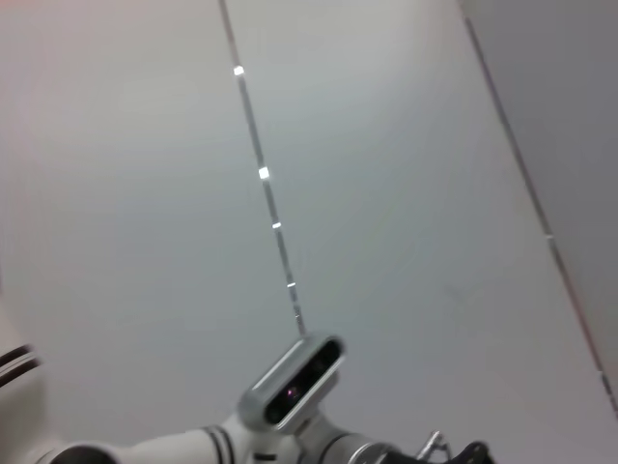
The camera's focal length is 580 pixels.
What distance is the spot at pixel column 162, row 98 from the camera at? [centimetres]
91.6 centimetres
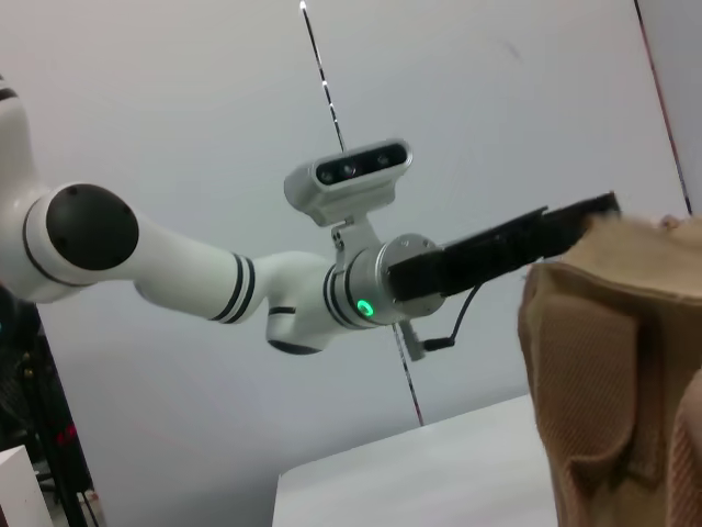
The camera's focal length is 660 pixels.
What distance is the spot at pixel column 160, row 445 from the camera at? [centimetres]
79.5 centimetres
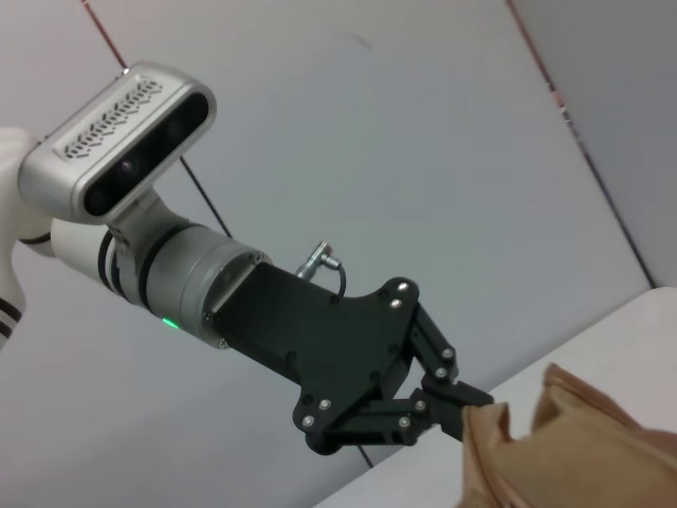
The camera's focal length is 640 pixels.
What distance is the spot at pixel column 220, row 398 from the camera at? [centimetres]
71.8 centimetres
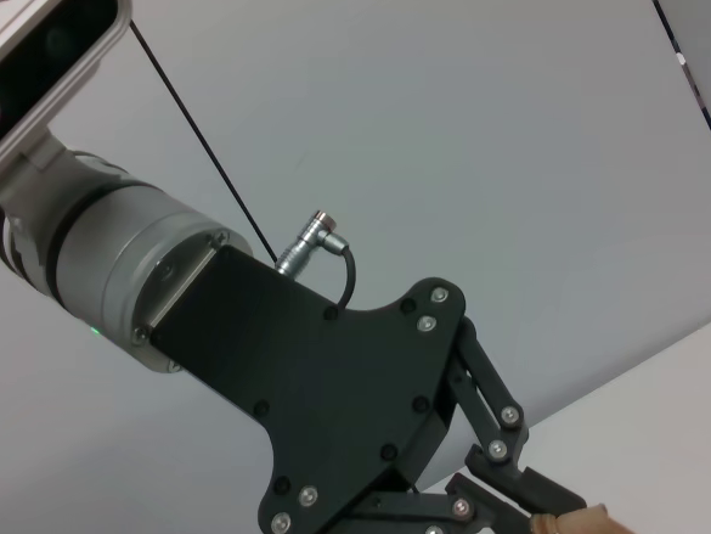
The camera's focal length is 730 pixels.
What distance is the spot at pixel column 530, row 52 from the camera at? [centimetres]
65.3 centimetres
